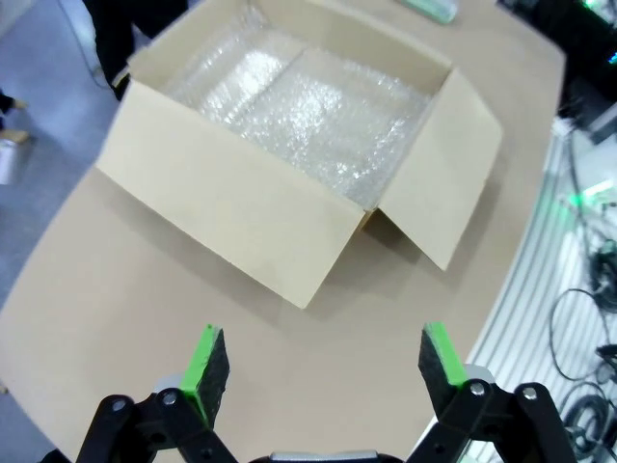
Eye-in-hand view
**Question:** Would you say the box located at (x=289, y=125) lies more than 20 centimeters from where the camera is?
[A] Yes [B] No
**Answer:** [A] Yes

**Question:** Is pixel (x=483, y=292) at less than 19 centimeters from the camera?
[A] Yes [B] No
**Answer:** [B] No

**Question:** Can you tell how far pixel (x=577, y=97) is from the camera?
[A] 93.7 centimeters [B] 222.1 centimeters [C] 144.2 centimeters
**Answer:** [C] 144.2 centimeters

